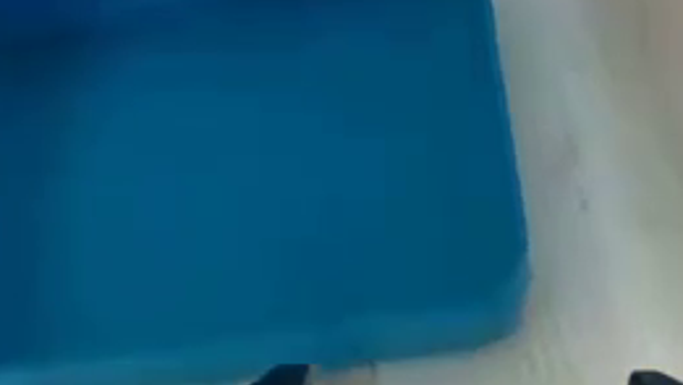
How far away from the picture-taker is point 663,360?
0.25m

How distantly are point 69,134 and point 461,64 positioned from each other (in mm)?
160

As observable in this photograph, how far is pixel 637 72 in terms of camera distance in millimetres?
288

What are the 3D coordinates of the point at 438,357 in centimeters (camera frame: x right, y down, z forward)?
(3.1, 5.3, 26.9)

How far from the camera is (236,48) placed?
0.34m

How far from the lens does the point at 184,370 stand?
25.8 cm

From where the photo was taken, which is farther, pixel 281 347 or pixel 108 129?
pixel 108 129

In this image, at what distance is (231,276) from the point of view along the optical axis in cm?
30.2

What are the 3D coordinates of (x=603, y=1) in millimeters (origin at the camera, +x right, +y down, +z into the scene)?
(94, -68, 303)

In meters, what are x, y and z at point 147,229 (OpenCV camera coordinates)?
(-0.072, 0.014, 0.321)

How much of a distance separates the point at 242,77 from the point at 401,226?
0.306 feet

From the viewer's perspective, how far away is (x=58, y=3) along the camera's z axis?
367 millimetres

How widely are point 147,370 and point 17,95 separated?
168 mm

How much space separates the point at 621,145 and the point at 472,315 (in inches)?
3.60

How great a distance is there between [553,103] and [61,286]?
0.19 meters

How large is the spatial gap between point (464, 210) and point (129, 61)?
158 mm

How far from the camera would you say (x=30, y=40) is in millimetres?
378

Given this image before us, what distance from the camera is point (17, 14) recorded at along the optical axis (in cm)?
37.1

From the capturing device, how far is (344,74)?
0.32m

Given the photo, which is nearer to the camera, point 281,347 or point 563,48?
point 281,347
